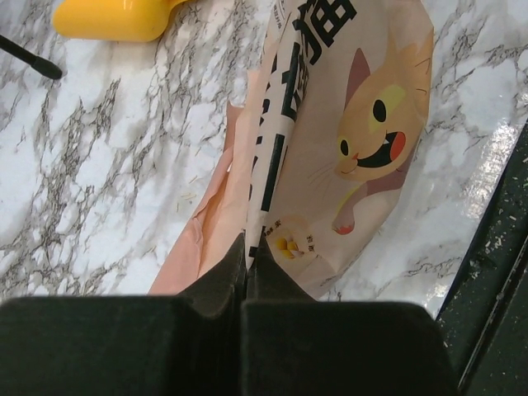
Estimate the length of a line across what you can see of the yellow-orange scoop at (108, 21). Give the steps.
True size ≈ 11.1 cm
Edges: (53, 21), (167, 21)
Apparent size = 167 - 53 = 114 px
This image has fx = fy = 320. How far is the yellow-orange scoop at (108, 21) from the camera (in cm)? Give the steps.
Depth = focal length * true size / apparent size = 320 * 11.1 / 114 = 31.2 cm
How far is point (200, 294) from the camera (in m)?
0.082
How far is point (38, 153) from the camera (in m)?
0.382
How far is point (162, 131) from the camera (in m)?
0.332
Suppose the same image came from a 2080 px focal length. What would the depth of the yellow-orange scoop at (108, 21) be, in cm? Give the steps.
Depth = focal length * true size / apparent size = 2080 * 11.1 / 114 = 202.5 cm
